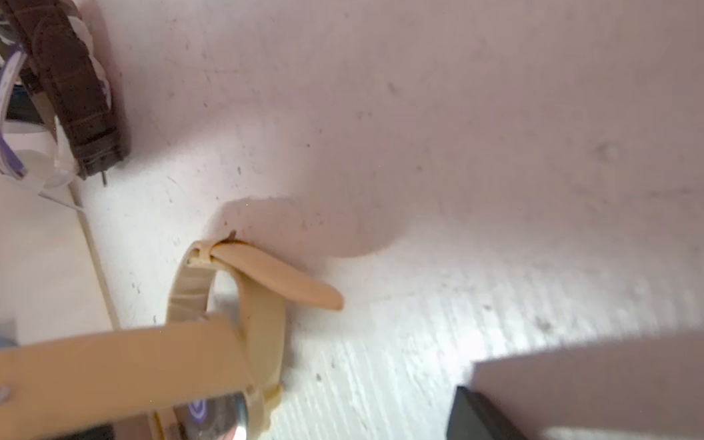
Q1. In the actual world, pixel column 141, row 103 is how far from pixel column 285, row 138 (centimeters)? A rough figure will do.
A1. Taking depth into account, pixel column 141, row 103 and pixel column 285, row 138 are 8 centimeters apart.

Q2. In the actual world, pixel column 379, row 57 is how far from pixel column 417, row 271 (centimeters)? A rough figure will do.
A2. Taking depth into account, pixel column 379, row 57 and pixel column 417, row 271 are 4 centimeters apart.

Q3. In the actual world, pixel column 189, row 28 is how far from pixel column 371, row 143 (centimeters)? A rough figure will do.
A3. Taking depth into account, pixel column 189, row 28 and pixel column 371, row 143 are 7 centimeters apart.

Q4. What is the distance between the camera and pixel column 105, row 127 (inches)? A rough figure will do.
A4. From where the picture was taken, pixel column 105, row 127 is about 6 inches away.

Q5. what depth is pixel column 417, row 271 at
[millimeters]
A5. Measured from the camera, pixel column 417, row 271 is 104 millimeters away.

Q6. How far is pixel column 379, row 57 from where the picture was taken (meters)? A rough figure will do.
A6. Measured from the camera, pixel column 379, row 57 is 0.09 meters away.

